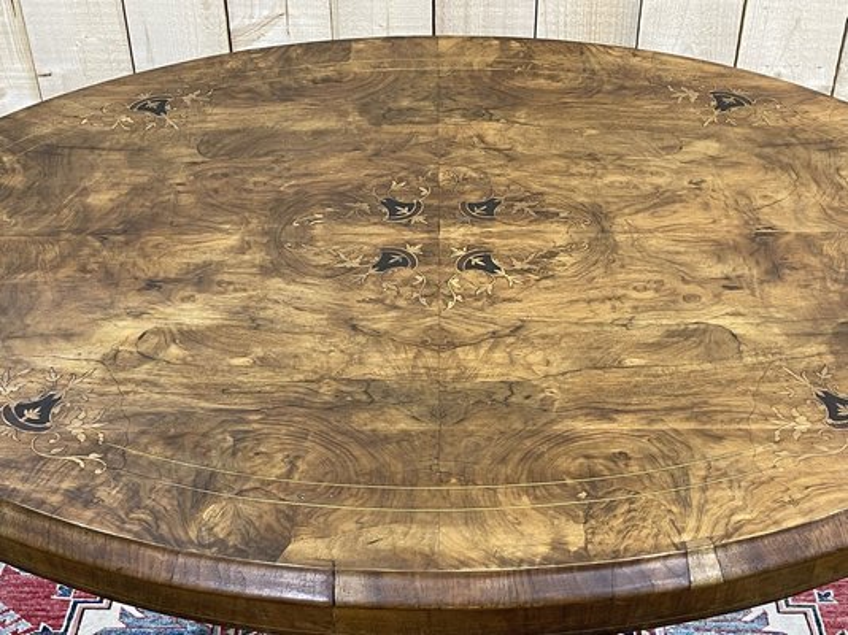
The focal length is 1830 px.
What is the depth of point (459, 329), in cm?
221.2
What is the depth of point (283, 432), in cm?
206.2
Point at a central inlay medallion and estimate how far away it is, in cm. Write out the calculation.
Position in the image: (443, 238)
Edge pixels: (278, 238), (599, 235)
Size in pixels = sqrt((599 - 278)^2 + (238 - 235)^2) = 321 px
True size: about 42.0 cm
Depth = focal length * true size / size in pixels = 1830 * 42.0 / 321 = 239.4 cm
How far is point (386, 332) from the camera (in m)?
2.210
